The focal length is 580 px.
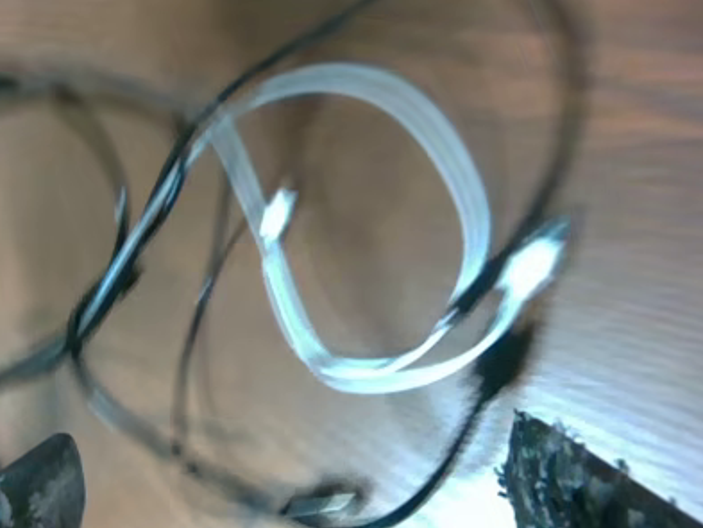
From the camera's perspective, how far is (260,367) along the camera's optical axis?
0.31 meters

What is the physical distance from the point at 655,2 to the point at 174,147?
0.862ft

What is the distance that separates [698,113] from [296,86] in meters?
0.18

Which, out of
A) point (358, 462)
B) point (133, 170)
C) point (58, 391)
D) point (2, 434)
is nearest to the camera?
point (358, 462)

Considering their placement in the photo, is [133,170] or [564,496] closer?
[564,496]

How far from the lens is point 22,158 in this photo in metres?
0.50

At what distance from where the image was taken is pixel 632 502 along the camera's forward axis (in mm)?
72

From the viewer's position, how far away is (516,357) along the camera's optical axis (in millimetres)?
228

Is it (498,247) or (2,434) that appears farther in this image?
(2,434)

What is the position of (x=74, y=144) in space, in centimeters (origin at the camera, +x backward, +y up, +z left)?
(-44.0, 9.6, 22.0)

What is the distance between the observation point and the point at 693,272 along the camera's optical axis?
19.5 cm

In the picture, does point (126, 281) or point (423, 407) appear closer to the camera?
point (423, 407)

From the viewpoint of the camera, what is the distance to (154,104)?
1.224 feet

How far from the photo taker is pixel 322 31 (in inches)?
11.32

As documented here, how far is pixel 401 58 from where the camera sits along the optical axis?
26.0 cm

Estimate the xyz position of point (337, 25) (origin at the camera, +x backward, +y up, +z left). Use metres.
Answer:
(-0.282, 0.114, 0.008)

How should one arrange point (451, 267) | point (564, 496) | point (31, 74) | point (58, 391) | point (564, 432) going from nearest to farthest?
point (564, 496)
point (564, 432)
point (451, 267)
point (58, 391)
point (31, 74)

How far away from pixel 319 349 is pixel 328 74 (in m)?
0.14

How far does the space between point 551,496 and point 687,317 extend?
0.14m

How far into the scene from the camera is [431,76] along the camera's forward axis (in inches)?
9.92

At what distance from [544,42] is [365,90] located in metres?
0.08

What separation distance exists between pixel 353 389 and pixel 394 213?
0.08m

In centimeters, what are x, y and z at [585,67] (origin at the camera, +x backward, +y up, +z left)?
(-21.6, 6.9, -8.1)
